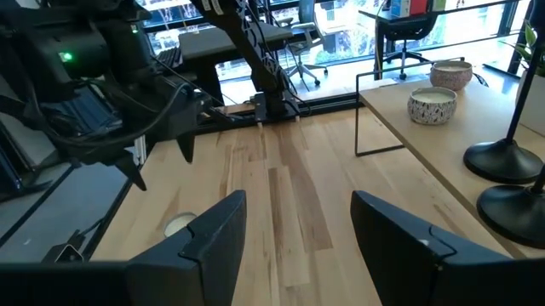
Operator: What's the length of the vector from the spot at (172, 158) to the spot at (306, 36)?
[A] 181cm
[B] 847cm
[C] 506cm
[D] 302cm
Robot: D
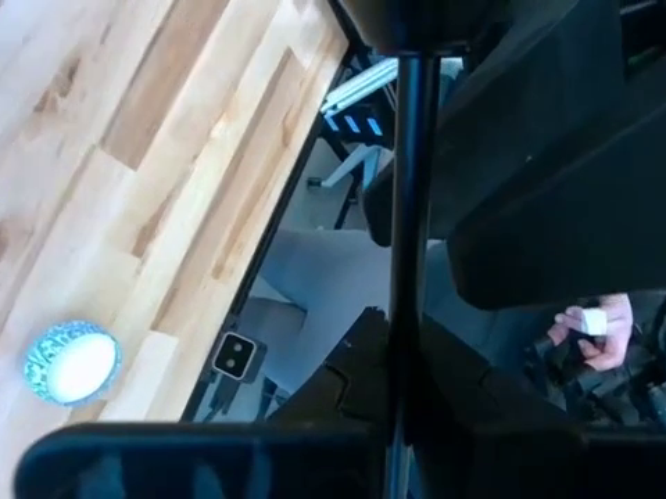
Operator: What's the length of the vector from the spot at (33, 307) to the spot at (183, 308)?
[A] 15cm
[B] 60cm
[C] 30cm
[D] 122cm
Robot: A
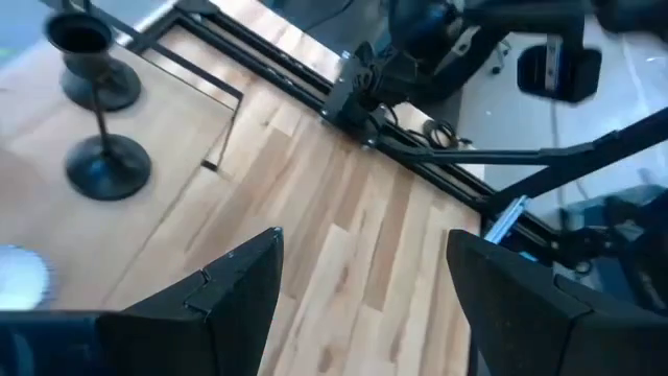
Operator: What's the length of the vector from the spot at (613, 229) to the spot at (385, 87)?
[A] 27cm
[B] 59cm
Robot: B
